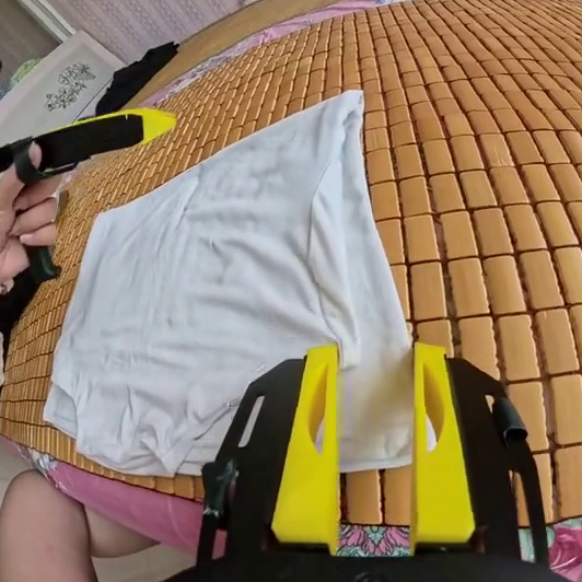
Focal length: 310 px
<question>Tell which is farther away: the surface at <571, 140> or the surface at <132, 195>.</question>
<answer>The surface at <132, 195>.</answer>
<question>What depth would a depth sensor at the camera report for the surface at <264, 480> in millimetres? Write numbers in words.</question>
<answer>Sixty-six millimetres.</answer>
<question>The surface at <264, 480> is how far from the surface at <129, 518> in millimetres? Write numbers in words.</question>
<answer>Three hundred seven millimetres.</answer>
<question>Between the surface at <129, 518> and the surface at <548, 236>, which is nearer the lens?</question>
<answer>The surface at <548, 236>.</answer>
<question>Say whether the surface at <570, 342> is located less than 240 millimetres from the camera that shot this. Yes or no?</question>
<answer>Yes.</answer>
